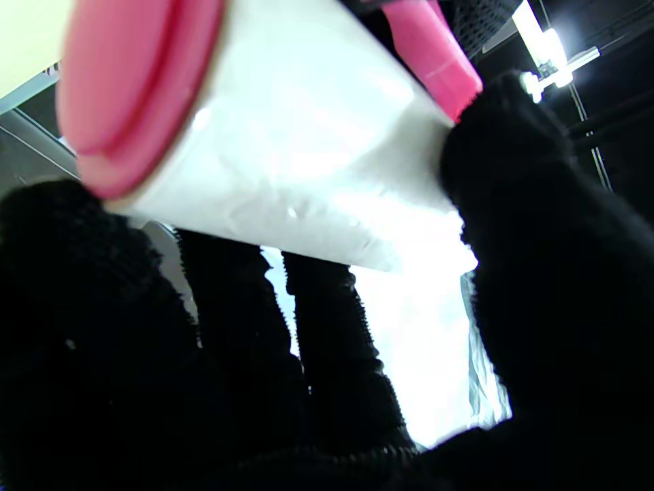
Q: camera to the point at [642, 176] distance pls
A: about 2730 millimetres
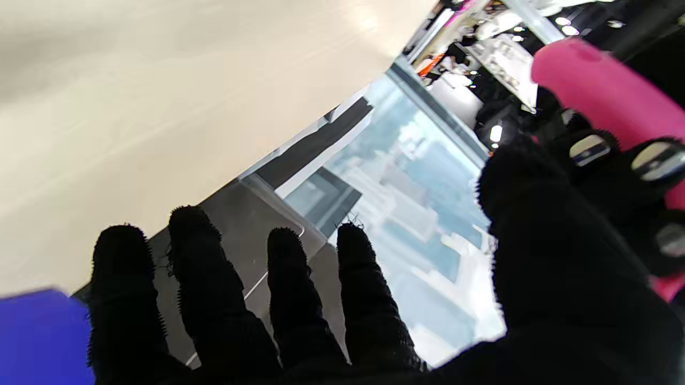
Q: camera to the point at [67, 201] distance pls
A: about 209 millimetres
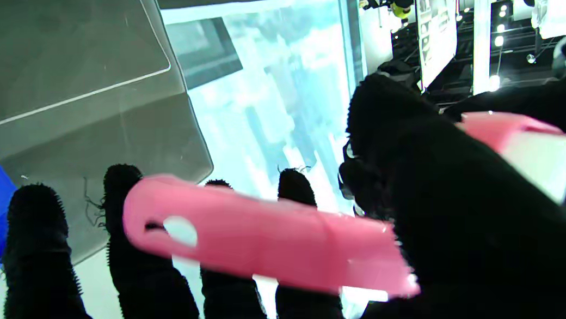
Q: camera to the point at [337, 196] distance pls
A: about 969 millimetres
